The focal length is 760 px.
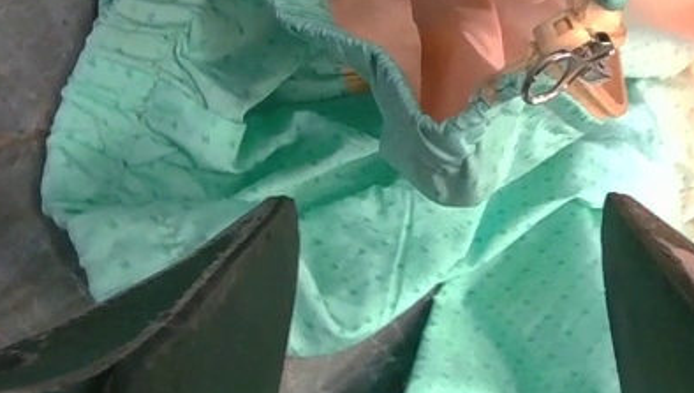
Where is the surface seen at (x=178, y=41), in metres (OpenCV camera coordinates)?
(-0.046, -0.043, 0.215)

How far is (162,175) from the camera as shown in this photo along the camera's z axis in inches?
8.21

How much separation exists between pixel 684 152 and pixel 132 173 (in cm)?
27.7

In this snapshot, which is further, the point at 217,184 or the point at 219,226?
the point at 217,184

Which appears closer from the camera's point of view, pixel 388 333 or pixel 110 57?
pixel 110 57

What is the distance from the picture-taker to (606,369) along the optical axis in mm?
252

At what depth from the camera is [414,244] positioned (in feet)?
0.790

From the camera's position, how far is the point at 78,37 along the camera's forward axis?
21.6 centimetres

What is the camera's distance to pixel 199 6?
20.9cm

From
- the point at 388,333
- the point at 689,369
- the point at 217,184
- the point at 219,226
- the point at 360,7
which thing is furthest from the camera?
the point at 388,333

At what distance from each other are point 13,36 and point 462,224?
143 millimetres

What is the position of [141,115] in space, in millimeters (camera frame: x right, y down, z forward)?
(-54, -22, 212)

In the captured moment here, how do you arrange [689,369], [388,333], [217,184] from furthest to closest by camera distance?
[388,333] > [217,184] > [689,369]

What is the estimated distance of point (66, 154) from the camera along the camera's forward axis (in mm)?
199

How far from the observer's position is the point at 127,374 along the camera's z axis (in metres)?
0.078

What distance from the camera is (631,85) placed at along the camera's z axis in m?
0.354

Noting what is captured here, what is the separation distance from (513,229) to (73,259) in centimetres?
14.7

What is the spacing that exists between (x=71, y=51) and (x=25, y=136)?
0.088 feet

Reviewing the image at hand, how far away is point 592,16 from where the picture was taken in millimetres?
118

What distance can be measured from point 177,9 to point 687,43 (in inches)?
11.61

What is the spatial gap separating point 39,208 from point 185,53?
54mm

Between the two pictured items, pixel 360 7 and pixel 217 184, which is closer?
pixel 360 7

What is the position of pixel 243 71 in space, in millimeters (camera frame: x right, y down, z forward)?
(-29, -36, 220)
